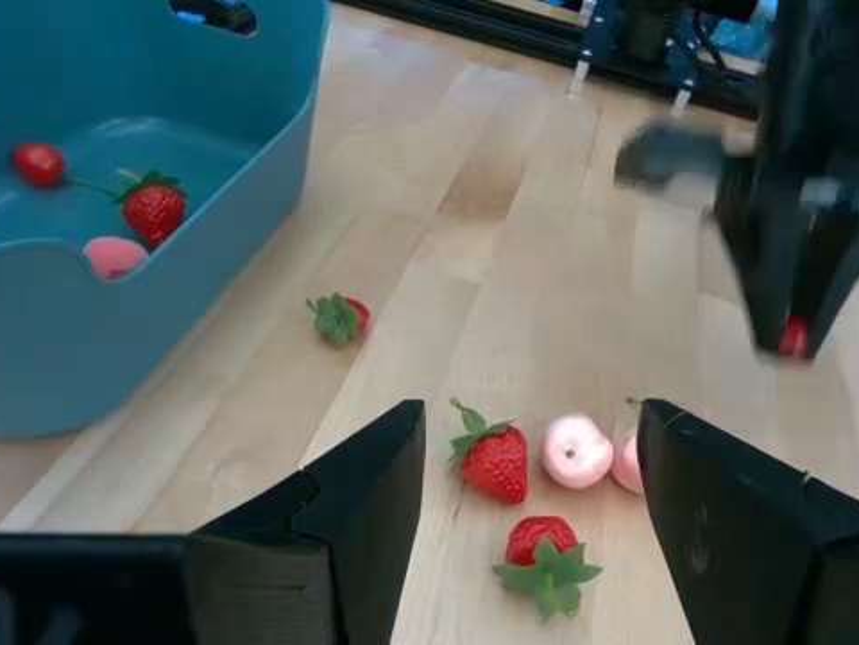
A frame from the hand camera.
To keep the red strawberry @ [342, 312] from colliding with the cherry tomato @ [40, 162], which sideways direction in the image should it not be moved, left or right?
left
Of the red strawberry @ [342, 312] and the cherry tomato @ [40, 162], how many sit further left in the photo than the cherry tomato @ [40, 162]: one or none?
none
If you read the image row by row starting at the top edge, which of the cherry tomato @ [40, 162] or the red strawberry @ [342, 312] comes up first?
the cherry tomato
